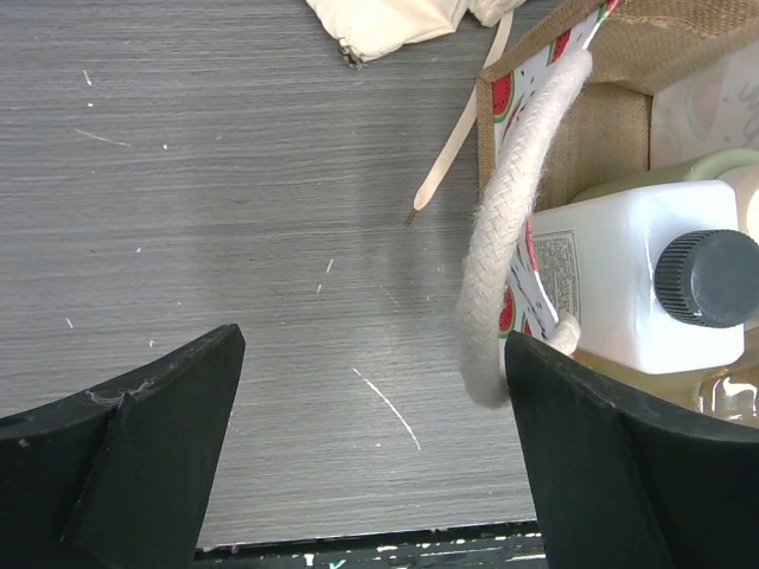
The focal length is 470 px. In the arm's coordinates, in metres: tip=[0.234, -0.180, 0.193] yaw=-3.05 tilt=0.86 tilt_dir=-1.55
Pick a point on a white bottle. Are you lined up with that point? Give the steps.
White bottle: pixel (662, 295)
Going straight down, the gripper lands at: (353, 305)
Error right in the image ≈ 0.108 m
Error up in the image ≈ 0.015 m
Image right, in the arm's axes = (cos(yaw), sin(yaw)) = (cos(-3.05), sin(-3.05)) = (-0.996, -0.091)
Image up, in the arm's axes = (-sin(yaw), cos(yaw)) = (0.091, -0.996)
Move = error right × image right + error up × image up = 0.108 × (-0.996, -0.091) + 0.015 × (0.091, -0.996) = (-0.106, -0.025) m
Goal = tip + move = (0.234, -0.180) + (-0.106, -0.025) = (0.128, -0.205) m
Distance to move = √((-0.106)² + (-0.025)²) = 0.109 m
Lined up (within 0.02 m)? 0.109 ≥ 0.02, so no
